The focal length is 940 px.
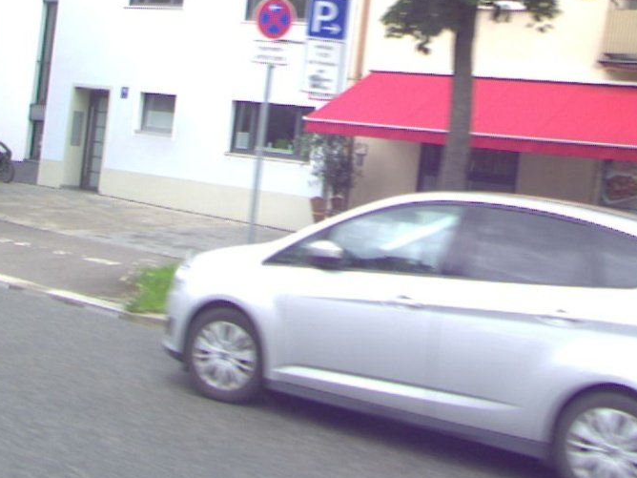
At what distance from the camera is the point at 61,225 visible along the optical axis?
53.0 feet

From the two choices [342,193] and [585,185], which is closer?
[585,185]

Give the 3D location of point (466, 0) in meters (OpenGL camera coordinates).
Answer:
(1.28, 1.98, -7.99)

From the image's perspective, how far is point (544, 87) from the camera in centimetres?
1591

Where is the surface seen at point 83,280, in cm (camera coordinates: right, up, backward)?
(-271, -45, -1108)

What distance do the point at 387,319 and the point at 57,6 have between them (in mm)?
20839

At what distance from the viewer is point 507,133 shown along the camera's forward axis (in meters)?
14.3

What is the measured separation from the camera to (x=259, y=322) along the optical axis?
20.5 ft

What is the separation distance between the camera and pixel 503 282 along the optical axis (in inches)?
219

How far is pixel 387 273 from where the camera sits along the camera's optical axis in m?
5.84

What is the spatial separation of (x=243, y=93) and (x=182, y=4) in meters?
2.78

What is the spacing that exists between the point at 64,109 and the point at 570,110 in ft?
42.1

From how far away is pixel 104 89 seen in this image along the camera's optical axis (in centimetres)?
2223

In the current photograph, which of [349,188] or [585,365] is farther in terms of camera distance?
[349,188]

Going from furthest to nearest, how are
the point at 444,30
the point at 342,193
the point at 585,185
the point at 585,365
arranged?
the point at 342,193 → the point at 585,185 → the point at 444,30 → the point at 585,365

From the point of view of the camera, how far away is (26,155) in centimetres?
2390

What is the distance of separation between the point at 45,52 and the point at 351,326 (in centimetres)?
1997

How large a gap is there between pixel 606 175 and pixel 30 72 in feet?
48.5

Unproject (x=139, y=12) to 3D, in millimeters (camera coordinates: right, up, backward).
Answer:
(-4075, 4964, -21404)

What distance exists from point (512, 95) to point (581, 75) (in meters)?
1.29

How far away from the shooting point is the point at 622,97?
587 inches

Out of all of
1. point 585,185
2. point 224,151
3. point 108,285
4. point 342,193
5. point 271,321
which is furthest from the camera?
point 224,151

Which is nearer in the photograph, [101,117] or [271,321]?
[271,321]
